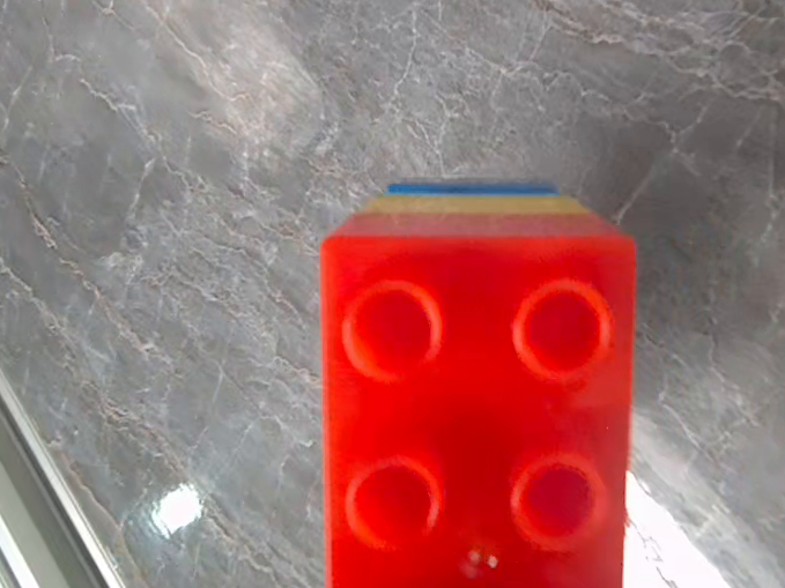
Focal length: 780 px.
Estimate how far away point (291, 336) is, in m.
0.236
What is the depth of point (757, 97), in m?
0.170
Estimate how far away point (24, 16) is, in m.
0.288
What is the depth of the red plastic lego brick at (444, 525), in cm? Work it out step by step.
Physical size ~ 3.2 cm
Edge pixels: (327, 525), (624, 525)
Apparent size = 624 - 327 = 297 px
Depth = focal length * physical size / apparent size = 780 * 3.2 / 297 = 8.4 cm
